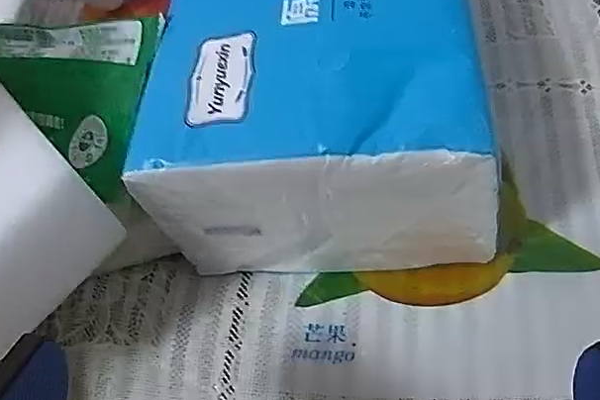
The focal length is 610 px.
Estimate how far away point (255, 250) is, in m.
0.17
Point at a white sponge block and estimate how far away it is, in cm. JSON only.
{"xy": [1, 230], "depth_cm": 12.7}
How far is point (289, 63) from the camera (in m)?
0.14
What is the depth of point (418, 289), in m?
0.17
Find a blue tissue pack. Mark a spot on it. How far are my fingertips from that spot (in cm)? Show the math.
Where the fingertips would meet: at (325, 336), depth: about 12.9 cm
Blue tissue pack: at (315, 127), depth: about 13.3 cm
Forward = object depth - fingertip depth = 13.3 - 12.9 = 0.4 cm
Right of the fingertips: about -0.2 cm
Down from the fingertips: about -4.6 cm
Total distance = sqrt(forward^2 + right^2 + down^2) = sqrt(0.4^2 + (-0.2)^2 + (-4.6)^2) = 4.6 cm
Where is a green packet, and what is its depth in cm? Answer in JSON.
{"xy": [78, 82], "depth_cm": 17.8}
